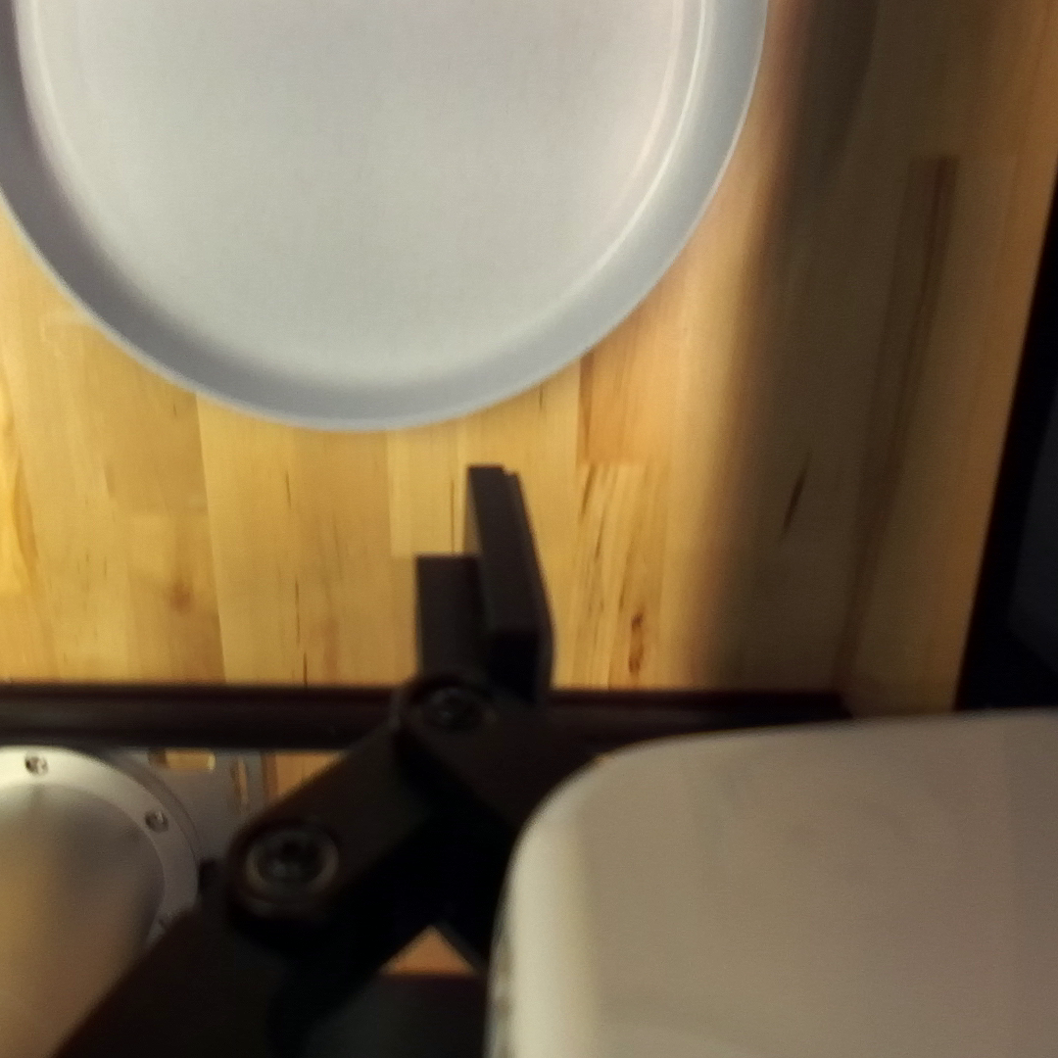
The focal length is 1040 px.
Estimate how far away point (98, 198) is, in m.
0.358
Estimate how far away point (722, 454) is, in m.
0.384
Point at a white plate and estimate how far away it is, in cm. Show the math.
Location: (354, 196)
Endpoints: (12, 214), (700, 214)
Size in pixels = 700 - 12 = 688 px
Real size ≈ 22.4 cm
Depth = focal length * real size / size in pixels = 1040 * 22.4 / 688 = 33.9 cm
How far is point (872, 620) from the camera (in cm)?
40.6
